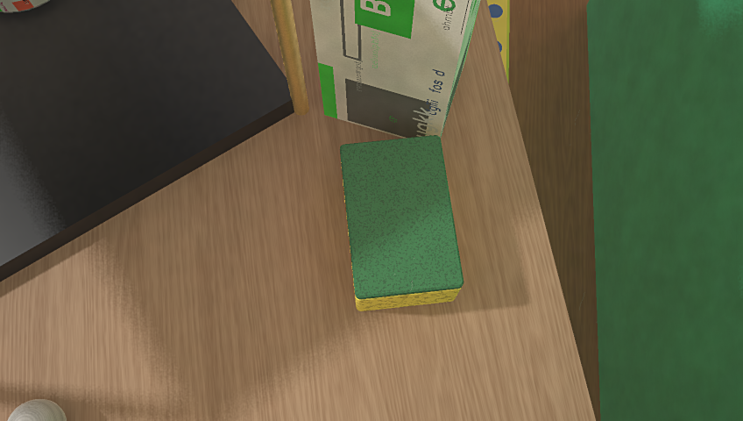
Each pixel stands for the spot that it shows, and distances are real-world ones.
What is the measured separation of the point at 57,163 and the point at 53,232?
0.141ft

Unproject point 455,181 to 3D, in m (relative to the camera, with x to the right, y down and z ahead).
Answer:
(0.051, -0.017, 0.407)

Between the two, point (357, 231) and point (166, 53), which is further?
point (166, 53)

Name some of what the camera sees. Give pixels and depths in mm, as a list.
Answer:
- sponge [399, 223]: 357 mm

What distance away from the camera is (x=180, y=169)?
0.398m

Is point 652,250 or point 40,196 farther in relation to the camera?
point 652,250

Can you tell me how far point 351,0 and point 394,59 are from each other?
0.143ft

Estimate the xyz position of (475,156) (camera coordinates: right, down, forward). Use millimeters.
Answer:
(64, -33, 413)

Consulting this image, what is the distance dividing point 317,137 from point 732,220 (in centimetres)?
42.8

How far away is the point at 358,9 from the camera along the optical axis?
0.308 meters

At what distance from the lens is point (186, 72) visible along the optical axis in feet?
1.353

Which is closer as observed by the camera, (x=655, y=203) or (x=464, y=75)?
(x=464, y=75)

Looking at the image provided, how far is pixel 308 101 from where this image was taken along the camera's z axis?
425mm

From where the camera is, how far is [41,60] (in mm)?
415

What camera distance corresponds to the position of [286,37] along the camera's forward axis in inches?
13.44

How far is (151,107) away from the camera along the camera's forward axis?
0.404 meters

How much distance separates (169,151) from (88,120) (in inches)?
2.13

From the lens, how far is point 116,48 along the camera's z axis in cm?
41.8
